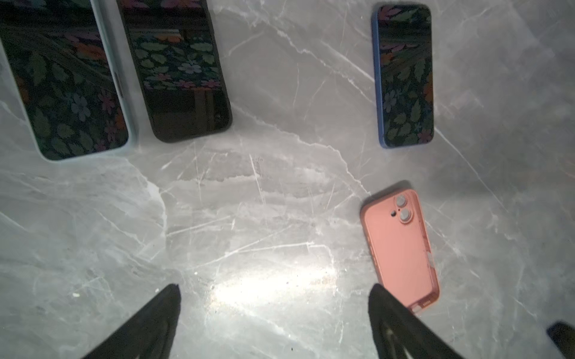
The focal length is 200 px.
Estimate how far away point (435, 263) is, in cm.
26.7
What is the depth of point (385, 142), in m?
0.234
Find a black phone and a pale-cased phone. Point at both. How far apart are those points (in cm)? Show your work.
Black phone: pixel (177, 68), depth ~ 18.3 cm
Pale-cased phone: pixel (65, 83), depth ~ 16.8 cm
Difference across the image ~ 9.0 cm
Depth difference = 18.3 - 16.8 = 1.5 cm
Straight-line distance = sqrt(difference across the image**2 + depth difference**2) = sqrt(9.0**2 + 1.5**2) = 9.1 cm
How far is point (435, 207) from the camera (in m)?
0.261
